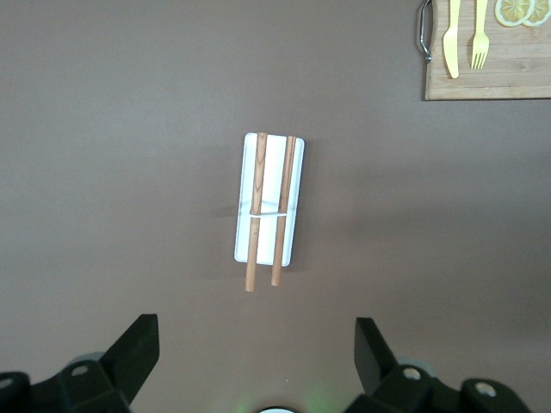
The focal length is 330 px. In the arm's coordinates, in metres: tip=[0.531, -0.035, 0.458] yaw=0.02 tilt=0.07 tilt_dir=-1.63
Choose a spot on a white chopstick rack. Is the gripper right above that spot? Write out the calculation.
White chopstick rack: at (269, 195)
Where the gripper would land: (272, 216)
Error right in the image ≈ -0.005 m
Error up in the image ≈ 0.024 m
Image right, in the arm's axes = (cos(yaw), sin(yaw)) = (cos(0.02), sin(0.02)) = (1.000, 0.020)
Image up, in the arm's axes = (-sin(yaw), cos(yaw)) = (-0.020, 1.000)
Move = error right × image right + error up × image up = -0.005 × (1.000, 0.020) + 0.024 × (-0.020, 1.000) = (-0.005, 0.024) m
Goal = tip + move = (0.531, -0.035) + (-0.005, 0.024) = (0.526, -0.011) m
Length of the move = √((-0.005)² + 0.024²) = 0.025 m
Lined up (within 0.02 m)? 0.025 ≥ 0.02, so no
